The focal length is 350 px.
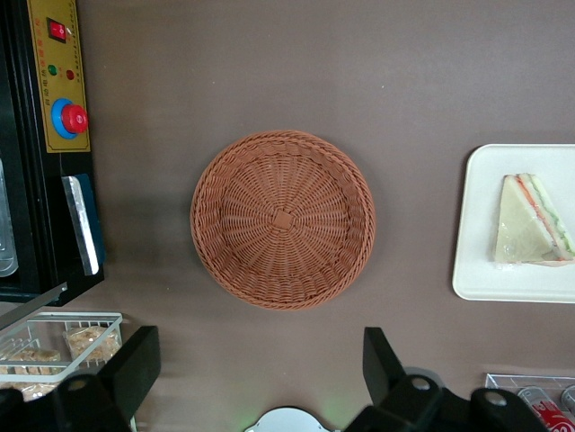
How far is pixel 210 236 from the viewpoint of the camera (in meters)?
0.588

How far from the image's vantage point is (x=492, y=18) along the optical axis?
503 mm

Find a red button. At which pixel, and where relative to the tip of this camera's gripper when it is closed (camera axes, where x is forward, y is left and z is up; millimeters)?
(70, 118), offset (341, 308, 201)

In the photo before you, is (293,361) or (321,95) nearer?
(321,95)

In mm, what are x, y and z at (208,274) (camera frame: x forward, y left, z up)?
(642, 149, -98)

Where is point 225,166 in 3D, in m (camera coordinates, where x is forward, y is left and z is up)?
(0.554, 0.103, 0.085)

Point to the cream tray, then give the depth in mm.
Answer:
(475, 225), 575 mm

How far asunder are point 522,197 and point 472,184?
0.261 feet

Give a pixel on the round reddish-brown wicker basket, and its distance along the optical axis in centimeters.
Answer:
(281, 220), 59.3 centimeters

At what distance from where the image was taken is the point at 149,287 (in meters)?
0.659

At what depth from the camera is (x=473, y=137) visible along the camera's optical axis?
545 millimetres

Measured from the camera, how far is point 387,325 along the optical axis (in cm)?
63.8

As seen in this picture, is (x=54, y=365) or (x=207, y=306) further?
(x=207, y=306)

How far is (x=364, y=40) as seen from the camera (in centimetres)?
52.4

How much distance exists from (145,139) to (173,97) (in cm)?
8.7

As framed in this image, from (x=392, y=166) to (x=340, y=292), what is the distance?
0.222 m

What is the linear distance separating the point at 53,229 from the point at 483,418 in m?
0.560

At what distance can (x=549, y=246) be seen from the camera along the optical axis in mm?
494

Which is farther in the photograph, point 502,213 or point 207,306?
point 207,306

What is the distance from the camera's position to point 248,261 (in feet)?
2.020

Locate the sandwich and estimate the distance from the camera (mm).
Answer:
(532, 221), 539 mm
